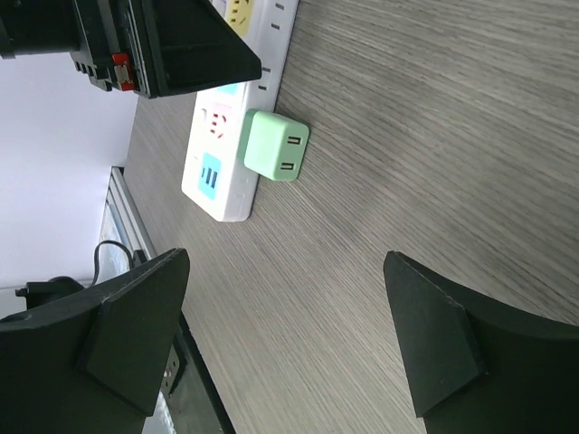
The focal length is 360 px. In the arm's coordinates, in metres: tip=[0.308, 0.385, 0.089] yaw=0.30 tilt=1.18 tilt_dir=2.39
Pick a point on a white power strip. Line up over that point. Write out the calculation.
White power strip: pixel (220, 184)
Spot straight below the gripper: (385, 254)
Gap right in the image ~ -0.129 m
Gap up in the image ~ 0.049 m
Image right, in the arm's axes = (cos(yaw), sin(yaw)) = (cos(0.30), sin(0.30)) = (0.955, 0.296)
Image up, in the arm's axes = (-sin(yaw), cos(yaw)) = (-0.296, 0.955)
Move = gap right * image right + gap up * image up = -0.129 * (0.955, 0.296) + 0.049 * (-0.296, 0.955) = (-0.138, 0.009) m
Target = tip + move = (0.308, 0.385) + (-0.138, 0.009) = (0.170, 0.394) m
Length of the move = sqrt((-0.138)**2 + 0.009**2) = 0.138 m
Lined up before moving (within 0.02 m)? 0.138 >= 0.02, so no
